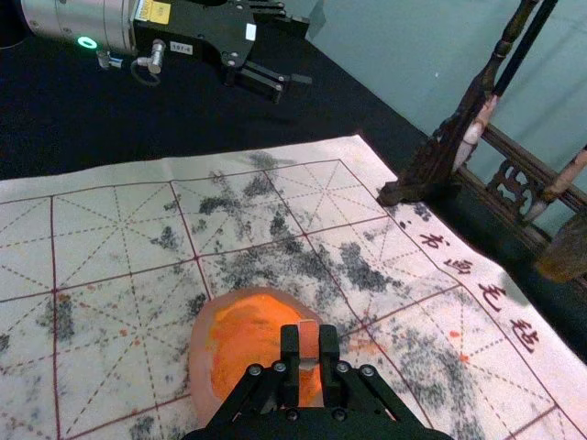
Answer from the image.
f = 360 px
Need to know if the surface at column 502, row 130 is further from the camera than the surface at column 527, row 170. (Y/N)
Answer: Y
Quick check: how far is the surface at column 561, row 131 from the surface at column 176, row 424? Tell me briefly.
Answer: About 42.6 cm, straight-line.
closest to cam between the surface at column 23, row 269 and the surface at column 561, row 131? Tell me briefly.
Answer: The surface at column 23, row 269.
